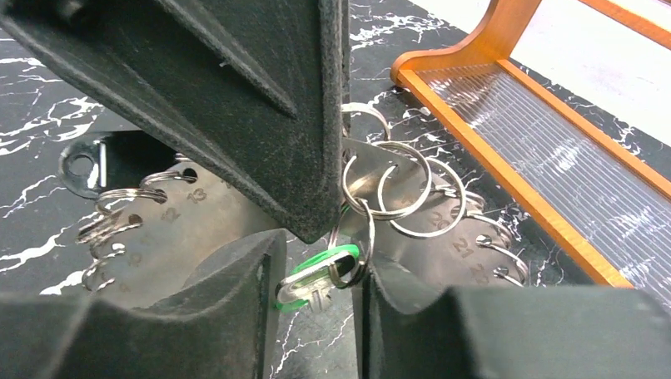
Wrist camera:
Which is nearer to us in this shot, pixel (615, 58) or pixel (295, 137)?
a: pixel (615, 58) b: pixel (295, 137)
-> b
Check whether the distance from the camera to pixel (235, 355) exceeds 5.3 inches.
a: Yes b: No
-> b
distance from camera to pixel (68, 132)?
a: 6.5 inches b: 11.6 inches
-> b
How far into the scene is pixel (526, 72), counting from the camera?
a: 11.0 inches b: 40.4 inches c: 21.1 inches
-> c
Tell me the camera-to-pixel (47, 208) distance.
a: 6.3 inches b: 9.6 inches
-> b
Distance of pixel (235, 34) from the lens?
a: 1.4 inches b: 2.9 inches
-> b
